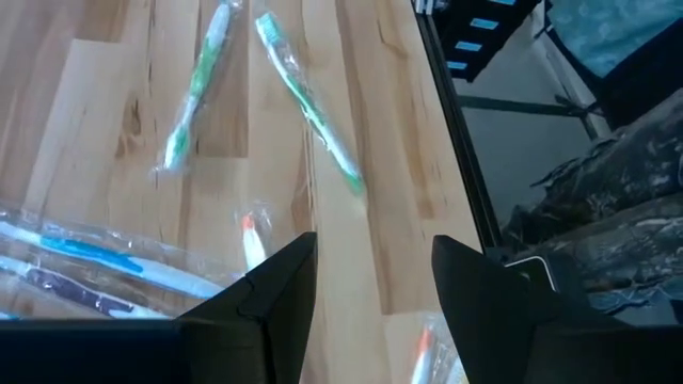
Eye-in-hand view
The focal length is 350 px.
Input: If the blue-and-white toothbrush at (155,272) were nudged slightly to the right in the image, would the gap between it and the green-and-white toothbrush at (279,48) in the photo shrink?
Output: yes
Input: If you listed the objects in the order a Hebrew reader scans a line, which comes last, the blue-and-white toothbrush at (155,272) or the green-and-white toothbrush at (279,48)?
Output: the blue-and-white toothbrush
